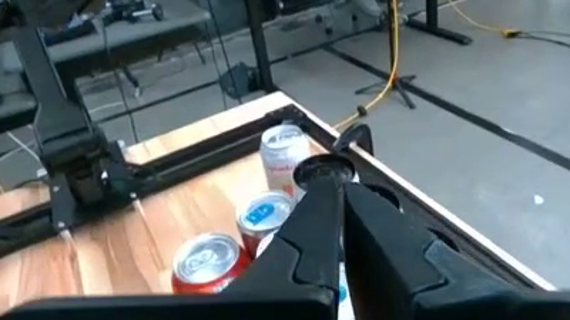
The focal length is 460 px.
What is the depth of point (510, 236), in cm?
169.4
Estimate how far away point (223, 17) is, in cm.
355.4
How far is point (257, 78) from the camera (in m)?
3.05
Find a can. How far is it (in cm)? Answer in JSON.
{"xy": [262, 215], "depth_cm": 39.2}
